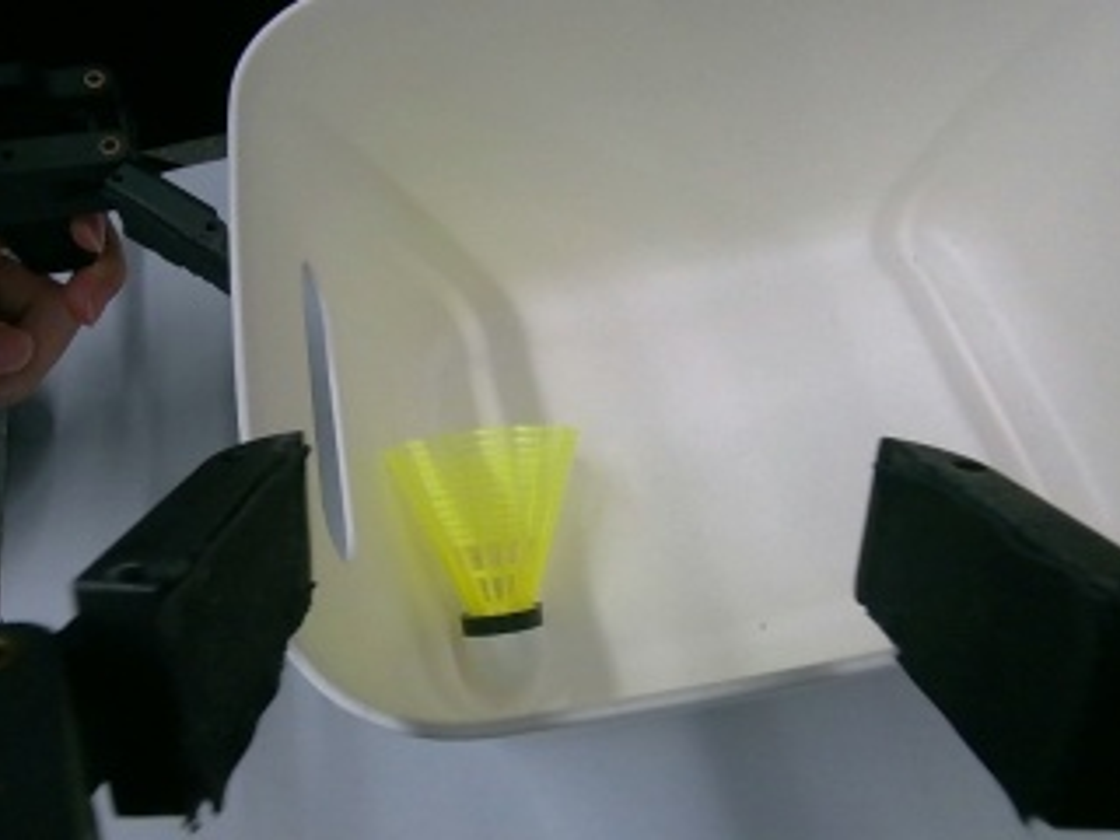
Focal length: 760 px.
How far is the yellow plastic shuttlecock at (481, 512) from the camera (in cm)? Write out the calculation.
Physical size ≈ 6.5 cm
Edges: (481, 428), (481, 635)
Size in pixels = 635 − 428 = 207 px
Depth = focal length × physical size ÷ size in pixels = 760 × 6.5 ÷ 207 = 23.9 cm
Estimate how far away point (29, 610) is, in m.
0.283
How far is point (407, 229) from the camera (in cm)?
26.6
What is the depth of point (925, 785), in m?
0.236
